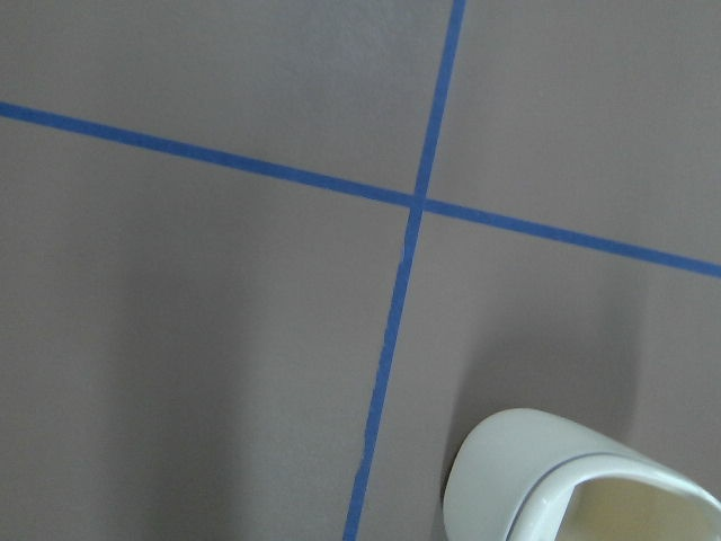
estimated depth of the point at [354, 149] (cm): 39.2
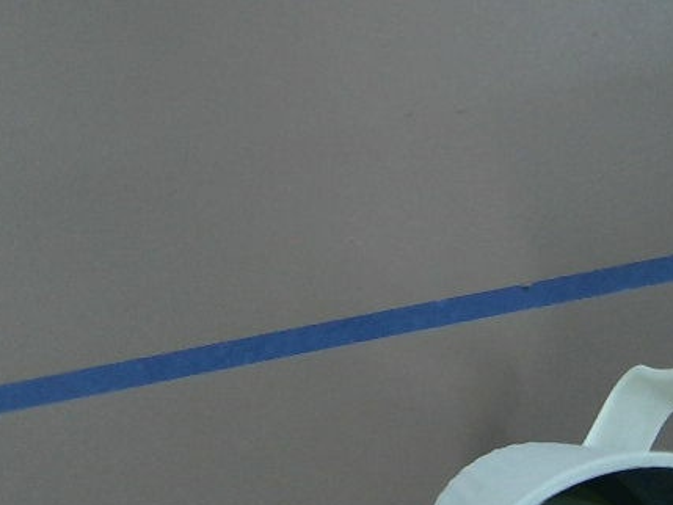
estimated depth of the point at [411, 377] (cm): 27.0
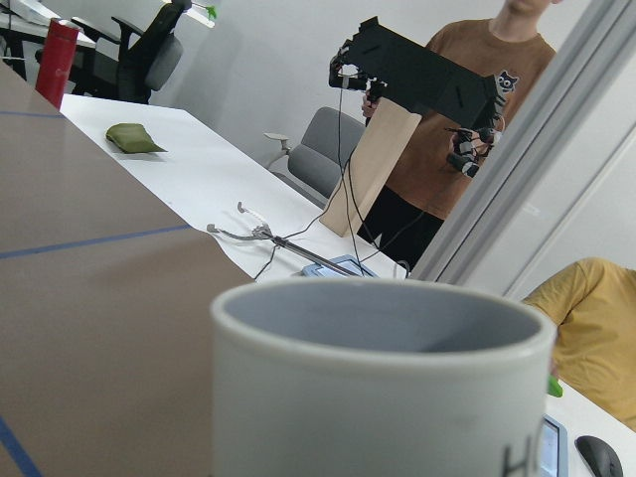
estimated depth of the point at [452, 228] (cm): 54.0
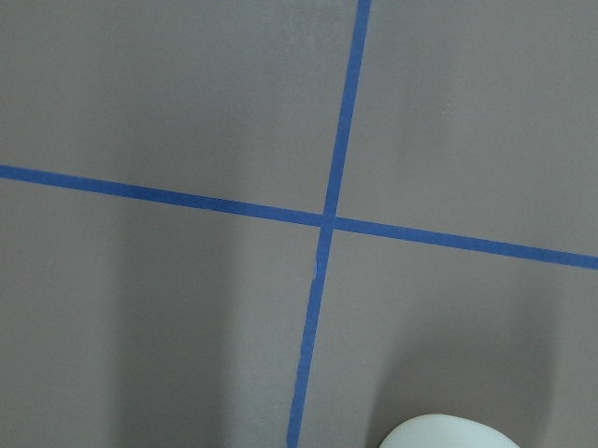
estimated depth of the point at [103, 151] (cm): 33.0
